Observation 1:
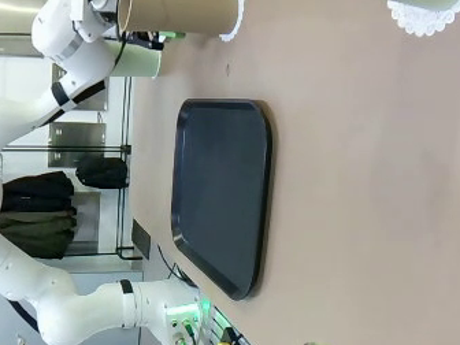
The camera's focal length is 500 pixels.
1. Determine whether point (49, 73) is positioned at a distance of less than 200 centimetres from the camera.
Nope.
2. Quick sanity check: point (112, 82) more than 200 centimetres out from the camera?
Yep.
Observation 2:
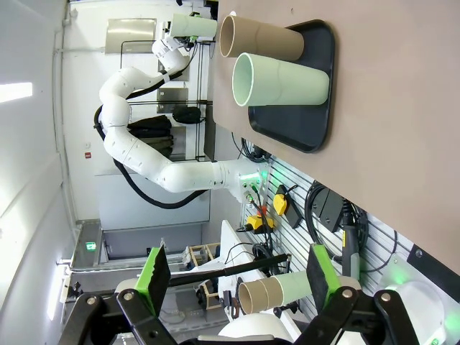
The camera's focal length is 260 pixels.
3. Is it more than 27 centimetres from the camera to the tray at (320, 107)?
Yep.
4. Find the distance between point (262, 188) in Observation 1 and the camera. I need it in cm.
It's about 60.1 centimetres away.
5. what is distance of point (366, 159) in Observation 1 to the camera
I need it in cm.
The depth is 44.0 centimetres.
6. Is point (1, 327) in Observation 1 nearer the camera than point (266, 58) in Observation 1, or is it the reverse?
It's point (266, 58) in Observation 1.
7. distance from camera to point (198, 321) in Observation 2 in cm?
It's 338.1 centimetres away.
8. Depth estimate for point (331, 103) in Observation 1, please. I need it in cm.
Roughly 49.0 centimetres.
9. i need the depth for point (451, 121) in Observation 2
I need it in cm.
About 22.1 centimetres.
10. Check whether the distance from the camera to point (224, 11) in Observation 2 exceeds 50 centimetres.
Yep.
